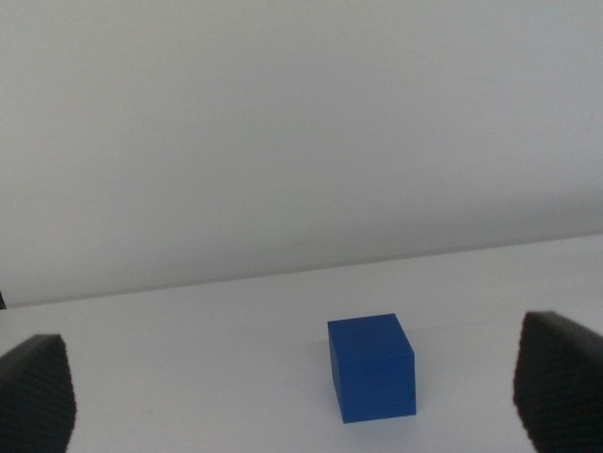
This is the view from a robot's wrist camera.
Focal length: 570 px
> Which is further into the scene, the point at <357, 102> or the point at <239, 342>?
the point at <357, 102>
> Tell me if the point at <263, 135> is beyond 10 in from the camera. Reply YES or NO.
YES
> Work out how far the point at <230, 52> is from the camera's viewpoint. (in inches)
about 22 in
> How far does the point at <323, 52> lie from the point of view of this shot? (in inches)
about 22 in
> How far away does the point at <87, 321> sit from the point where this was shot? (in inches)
about 22 in
